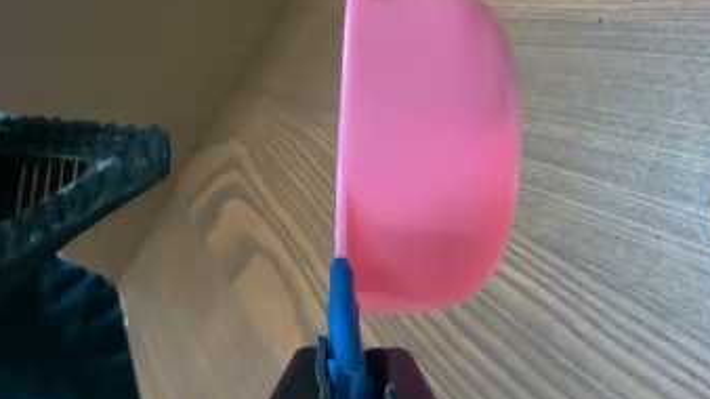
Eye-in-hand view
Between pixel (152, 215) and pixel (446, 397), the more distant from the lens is pixel (152, 215).
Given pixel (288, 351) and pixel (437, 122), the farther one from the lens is pixel (288, 351).
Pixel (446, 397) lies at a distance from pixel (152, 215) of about 0.64 m.
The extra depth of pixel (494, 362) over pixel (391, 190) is 0.20 m.
